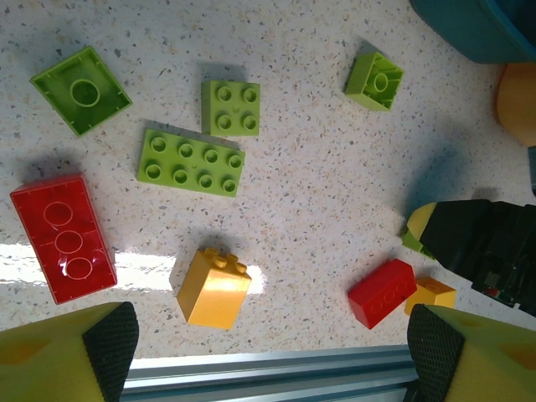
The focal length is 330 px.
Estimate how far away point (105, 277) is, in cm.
18.1
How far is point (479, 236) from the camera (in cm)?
24.4
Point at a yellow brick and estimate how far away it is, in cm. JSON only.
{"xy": [216, 282], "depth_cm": 20.3}
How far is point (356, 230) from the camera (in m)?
0.290
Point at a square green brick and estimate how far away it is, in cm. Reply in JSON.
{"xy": [80, 88], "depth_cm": 15.8}
